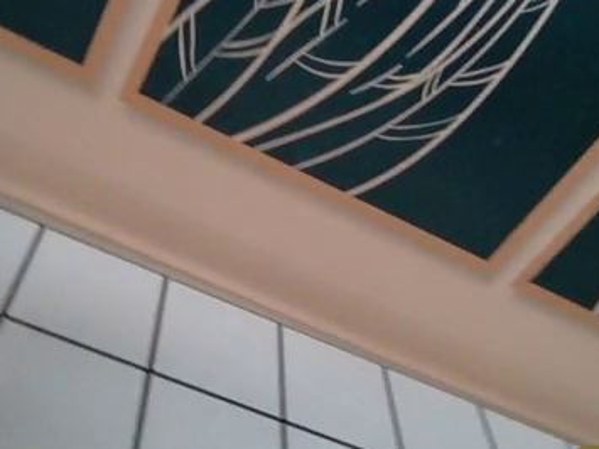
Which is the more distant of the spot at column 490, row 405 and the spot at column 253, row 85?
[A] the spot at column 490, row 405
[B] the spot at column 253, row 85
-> [A] the spot at column 490, row 405
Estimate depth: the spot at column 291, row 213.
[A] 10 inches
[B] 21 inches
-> [B] 21 inches
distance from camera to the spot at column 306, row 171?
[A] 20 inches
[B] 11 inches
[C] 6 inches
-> [A] 20 inches
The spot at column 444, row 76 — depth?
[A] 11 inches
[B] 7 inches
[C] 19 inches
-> [C] 19 inches
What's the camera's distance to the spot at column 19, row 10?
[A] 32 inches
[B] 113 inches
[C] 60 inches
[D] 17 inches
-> [D] 17 inches
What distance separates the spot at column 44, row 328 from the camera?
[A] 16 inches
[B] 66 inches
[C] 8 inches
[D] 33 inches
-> [A] 16 inches
